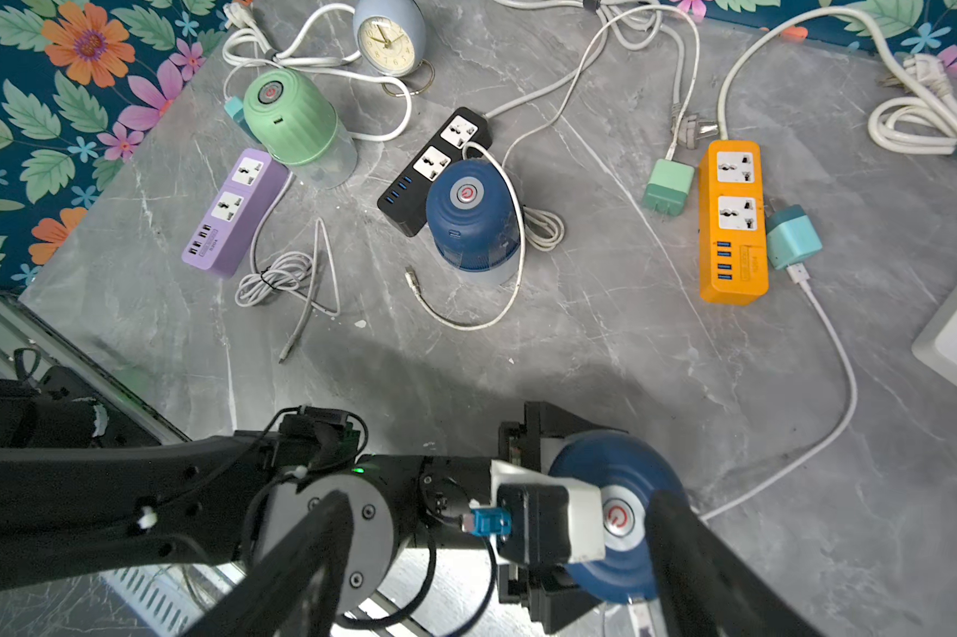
How far should the end effector advance along its axis to be level with the black adapter at pixel (403, 200) (inches)? Round it. Answer: 14 in
In this image, is the teal adapter at pixel (792, 237) less than 7 in from the tips of the fingers? Answer: no
If the jaws kept going straight ahead, would they pass within 2 in of the black adapter at pixel (403, 200)? Answer: no
